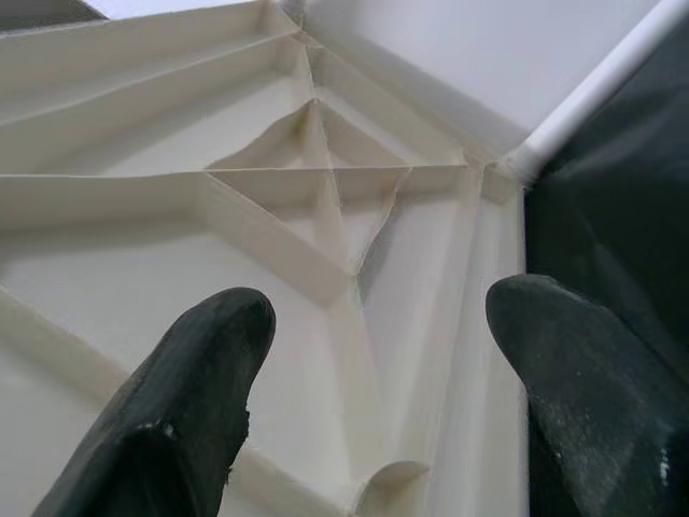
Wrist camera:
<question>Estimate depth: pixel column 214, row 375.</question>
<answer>That's 0.07 metres.</answer>
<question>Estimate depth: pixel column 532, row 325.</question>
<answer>That's 0.09 metres.</answer>
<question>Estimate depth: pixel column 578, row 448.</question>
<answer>That's 0.07 metres.</answer>
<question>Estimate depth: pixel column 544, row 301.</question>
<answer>That's 0.08 metres.</answer>
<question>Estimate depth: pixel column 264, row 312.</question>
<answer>That's 0.10 metres.</answer>
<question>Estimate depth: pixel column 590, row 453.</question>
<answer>That's 0.07 metres.</answer>
